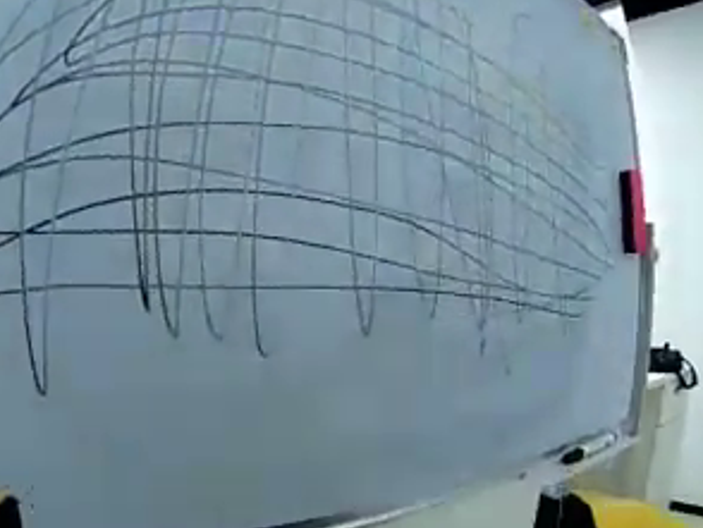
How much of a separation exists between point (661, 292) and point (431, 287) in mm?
2702

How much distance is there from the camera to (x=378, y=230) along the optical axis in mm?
352

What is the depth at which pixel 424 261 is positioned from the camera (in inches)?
14.89

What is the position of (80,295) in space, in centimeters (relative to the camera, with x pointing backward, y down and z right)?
(-23.1, 1.6, -13.7)

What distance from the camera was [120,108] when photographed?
0.811 ft

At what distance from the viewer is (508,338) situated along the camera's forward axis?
44.2cm

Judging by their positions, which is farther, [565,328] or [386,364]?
[565,328]

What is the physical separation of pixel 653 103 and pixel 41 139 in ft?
10.69

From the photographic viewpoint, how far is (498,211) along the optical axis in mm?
439

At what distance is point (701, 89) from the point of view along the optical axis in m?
2.32

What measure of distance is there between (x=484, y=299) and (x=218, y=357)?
0.782ft

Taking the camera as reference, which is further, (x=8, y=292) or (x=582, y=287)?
(x=582, y=287)

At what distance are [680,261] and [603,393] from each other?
2.38 metres

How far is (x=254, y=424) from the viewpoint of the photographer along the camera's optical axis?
0.29 m

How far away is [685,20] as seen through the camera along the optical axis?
2.38 m

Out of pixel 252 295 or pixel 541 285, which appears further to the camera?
pixel 541 285

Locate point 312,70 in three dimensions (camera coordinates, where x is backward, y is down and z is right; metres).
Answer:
(-0.325, -0.130, -0.025)

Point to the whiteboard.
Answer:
[230,381]
